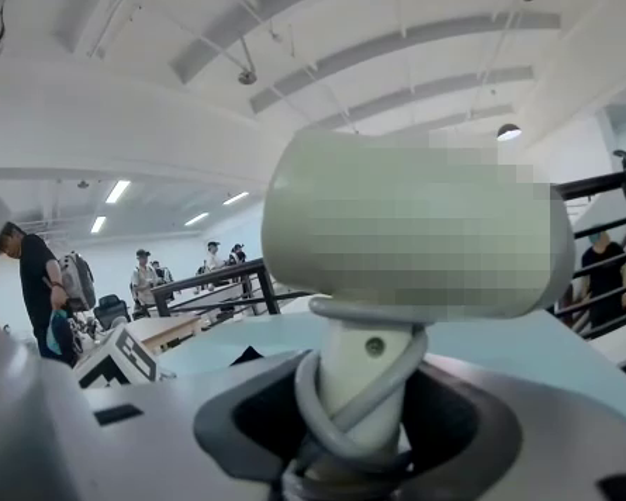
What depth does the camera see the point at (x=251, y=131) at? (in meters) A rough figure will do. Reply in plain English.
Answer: The point at (x=251, y=131) sits about 3.8 m away.
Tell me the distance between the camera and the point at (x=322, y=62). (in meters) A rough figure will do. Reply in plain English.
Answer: It's about 2.7 m away.
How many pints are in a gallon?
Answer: Eight pints
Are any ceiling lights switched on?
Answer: Yes, several ceiling lights are glowing.
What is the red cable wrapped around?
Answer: The cable is grey, and it's wrapped around a pale post
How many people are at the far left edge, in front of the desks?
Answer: One person
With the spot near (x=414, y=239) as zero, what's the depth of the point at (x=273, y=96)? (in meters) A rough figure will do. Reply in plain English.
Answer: 3.2 m behind.
